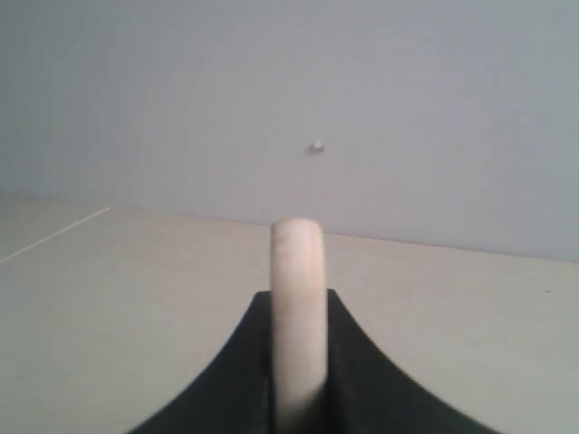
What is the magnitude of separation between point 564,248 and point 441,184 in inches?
5.41

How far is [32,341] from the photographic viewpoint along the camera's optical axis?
52.4cm

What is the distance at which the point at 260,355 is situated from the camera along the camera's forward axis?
0.090 metres

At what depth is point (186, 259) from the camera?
64.1cm

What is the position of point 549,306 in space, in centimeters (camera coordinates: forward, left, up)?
(40.9, -23.8, -9.7)

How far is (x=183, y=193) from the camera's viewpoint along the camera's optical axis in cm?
78.7

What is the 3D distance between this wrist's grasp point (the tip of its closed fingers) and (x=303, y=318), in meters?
0.035

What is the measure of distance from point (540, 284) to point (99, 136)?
2.518 ft

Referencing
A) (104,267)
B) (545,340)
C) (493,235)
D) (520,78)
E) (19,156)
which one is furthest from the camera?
(19,156)

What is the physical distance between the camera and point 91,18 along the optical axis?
74.8 cm

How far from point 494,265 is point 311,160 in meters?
0.257

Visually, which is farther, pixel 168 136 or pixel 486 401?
pixel 168 136

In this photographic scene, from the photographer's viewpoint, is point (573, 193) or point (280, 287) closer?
point (280, 287)

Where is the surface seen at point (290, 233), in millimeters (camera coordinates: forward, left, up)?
(92, -1, -7)

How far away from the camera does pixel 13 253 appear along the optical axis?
794 millimetres

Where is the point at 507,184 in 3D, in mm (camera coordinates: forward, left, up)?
(472, -231, 15)

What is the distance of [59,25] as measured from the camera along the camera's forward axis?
80.6cm

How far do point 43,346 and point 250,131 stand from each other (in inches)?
14.62

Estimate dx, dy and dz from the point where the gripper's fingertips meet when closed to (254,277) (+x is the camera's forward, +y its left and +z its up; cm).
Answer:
(43.9, 4.3, -6.4)

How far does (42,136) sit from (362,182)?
0.766 m

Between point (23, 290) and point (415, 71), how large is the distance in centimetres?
61.1

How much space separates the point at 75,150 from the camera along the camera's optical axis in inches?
36.69

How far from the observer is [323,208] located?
624 mm

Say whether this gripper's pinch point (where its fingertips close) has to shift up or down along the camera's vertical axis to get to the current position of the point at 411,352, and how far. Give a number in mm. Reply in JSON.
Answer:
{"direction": "down", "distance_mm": 99}

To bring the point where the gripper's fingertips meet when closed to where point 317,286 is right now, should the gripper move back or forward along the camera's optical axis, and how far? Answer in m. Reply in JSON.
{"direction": "back", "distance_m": 0.031}

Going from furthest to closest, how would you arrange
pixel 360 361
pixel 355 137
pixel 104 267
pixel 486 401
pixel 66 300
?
pixel 104 267 > pixel 66 300 > pixel 355 137 > pixel 486 401 > pixel 360 361

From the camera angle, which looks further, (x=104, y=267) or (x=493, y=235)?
(x=104, y=267)
